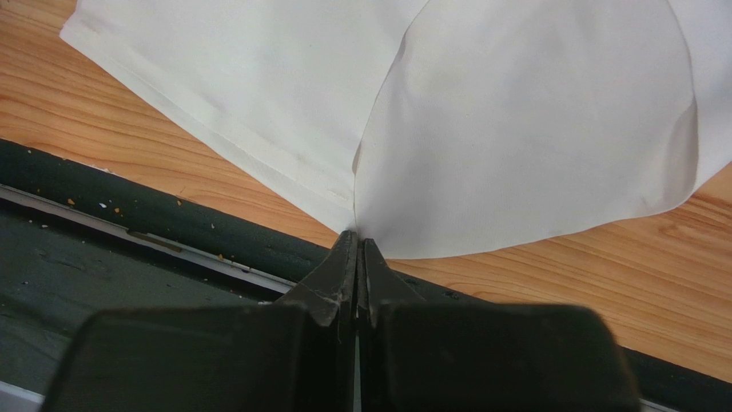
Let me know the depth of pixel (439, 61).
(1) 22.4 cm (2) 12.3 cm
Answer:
(2) 12.3 cm
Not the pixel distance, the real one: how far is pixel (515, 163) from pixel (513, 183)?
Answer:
0.8 cm
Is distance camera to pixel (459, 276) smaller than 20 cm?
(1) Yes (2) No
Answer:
(1) Yes
